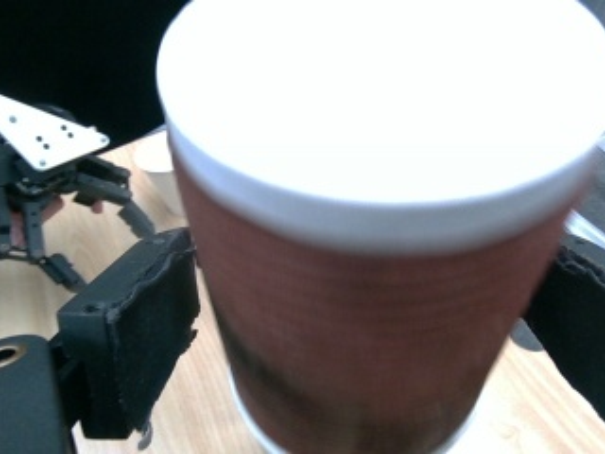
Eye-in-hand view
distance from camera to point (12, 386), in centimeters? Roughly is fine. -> 6 cm
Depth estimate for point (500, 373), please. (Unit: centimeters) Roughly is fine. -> 39 cm
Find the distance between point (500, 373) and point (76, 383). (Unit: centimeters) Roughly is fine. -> 41 cm
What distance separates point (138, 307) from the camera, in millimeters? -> 70 mm
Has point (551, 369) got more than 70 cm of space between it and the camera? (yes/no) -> no
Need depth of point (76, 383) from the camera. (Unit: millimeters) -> 65 mm
